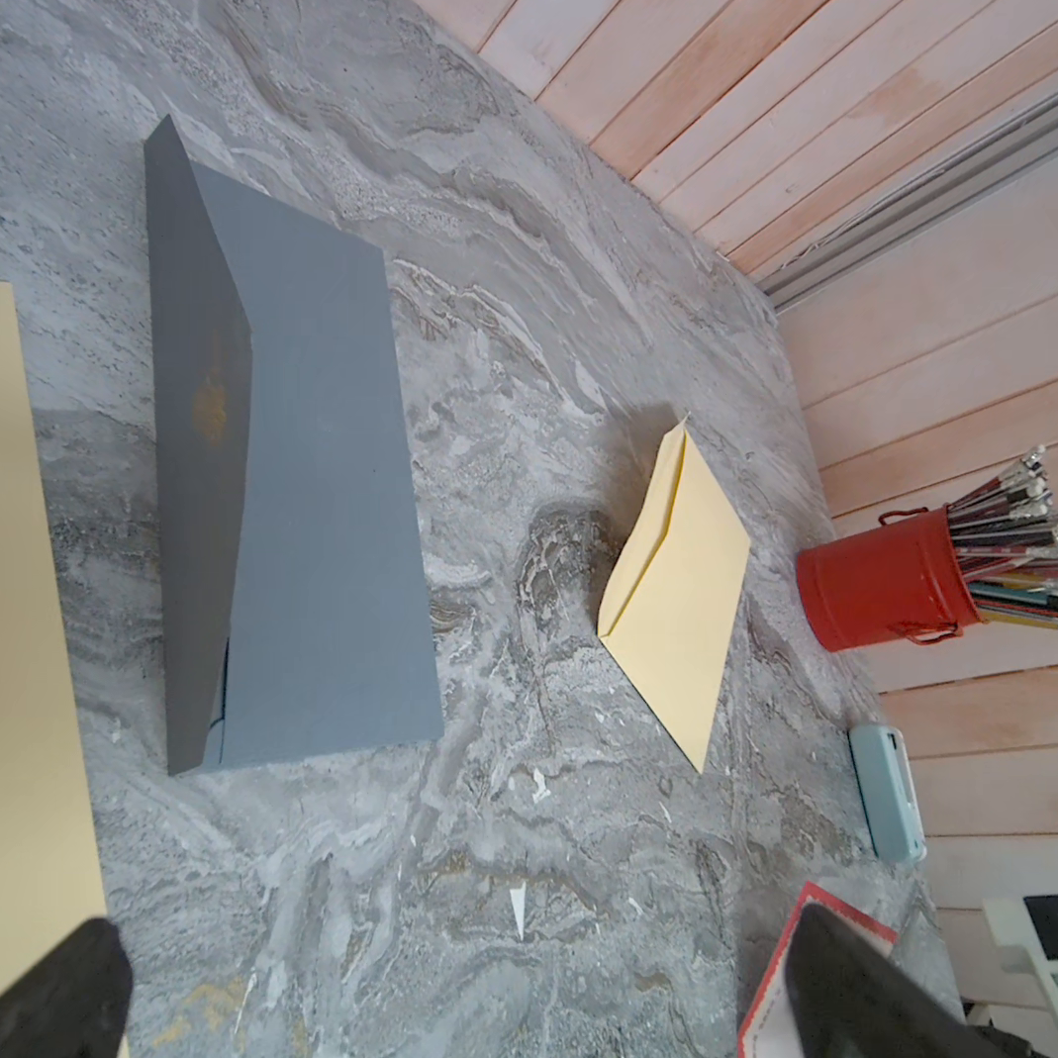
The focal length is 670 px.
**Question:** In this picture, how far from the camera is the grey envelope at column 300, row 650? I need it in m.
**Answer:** It's roughly 0.240 m from the lens.

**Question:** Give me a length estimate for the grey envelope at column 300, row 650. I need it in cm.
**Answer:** 21.7 cm end to end.

